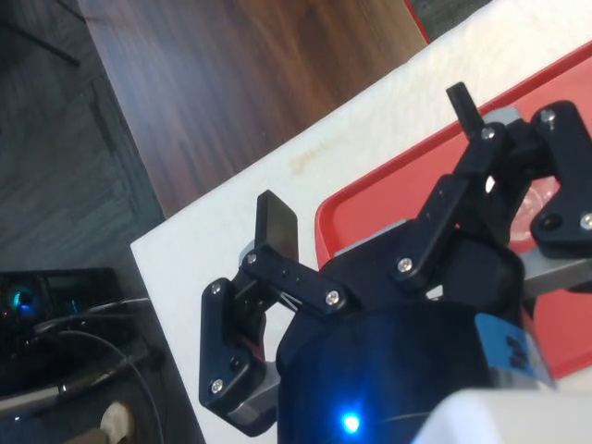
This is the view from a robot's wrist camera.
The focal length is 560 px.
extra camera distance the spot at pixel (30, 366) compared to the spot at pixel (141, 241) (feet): 2.4
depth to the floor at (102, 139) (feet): 6.0
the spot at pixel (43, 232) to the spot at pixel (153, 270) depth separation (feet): 3.9
